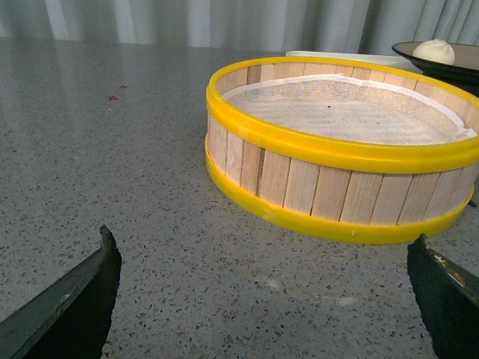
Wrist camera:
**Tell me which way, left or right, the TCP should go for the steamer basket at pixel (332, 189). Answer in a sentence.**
With respect to the fingers, the steamer basket is located on the right.

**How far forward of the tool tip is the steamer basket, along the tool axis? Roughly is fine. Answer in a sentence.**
Only counting the approach direction, the steamer basket is forward of the fingertip plane by 9 centimeters.

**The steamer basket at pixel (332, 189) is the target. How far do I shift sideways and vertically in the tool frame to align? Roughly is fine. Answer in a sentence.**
The in-plane displacement from the gripper axis to the steamer basket at pixel (332, 189) amounts to 5 centimeters to the right and 3 centimeters down.

